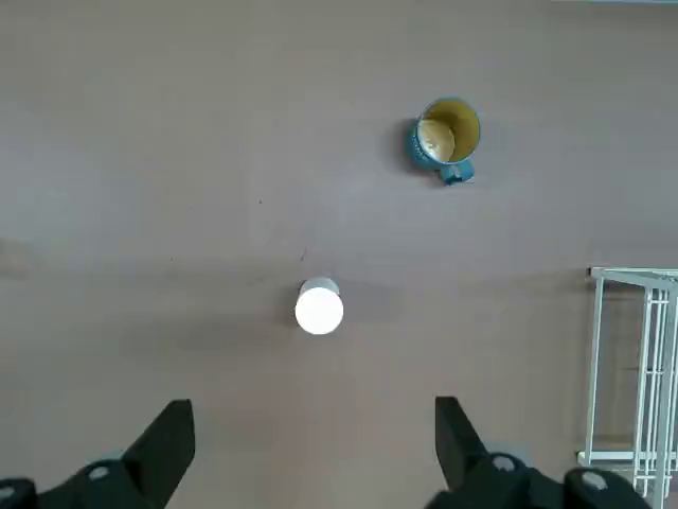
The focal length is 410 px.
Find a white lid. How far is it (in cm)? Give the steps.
Pixel: (319, 310)
Edges: (319, 287), (319, 334)
Size in the image = 334 - 287 = 47 px
True size ≈ 5.6 cm
Depth = focal length × true size / size in the image = 410 × 5.6 / 47 = 48.9 cm
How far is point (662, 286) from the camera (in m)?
0.52
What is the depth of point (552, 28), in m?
0.59
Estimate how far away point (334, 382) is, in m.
0.62
